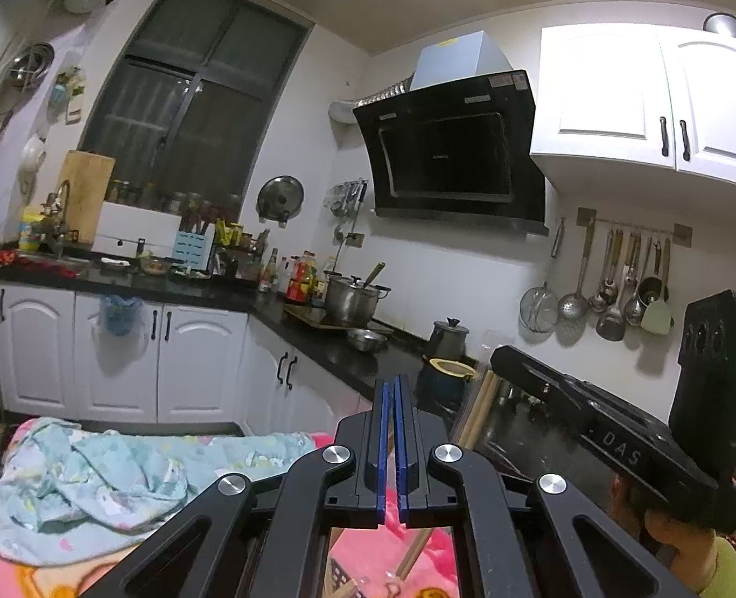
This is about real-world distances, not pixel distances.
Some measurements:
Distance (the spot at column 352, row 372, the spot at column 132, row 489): 24.8 inches
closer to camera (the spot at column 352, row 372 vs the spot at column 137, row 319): the spot at column 352, row 372
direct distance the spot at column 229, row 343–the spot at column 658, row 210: 70.0 inches
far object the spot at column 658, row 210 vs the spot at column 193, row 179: the spot at column 193, row 179
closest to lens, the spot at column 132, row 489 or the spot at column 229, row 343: the spot at column 132, row 489
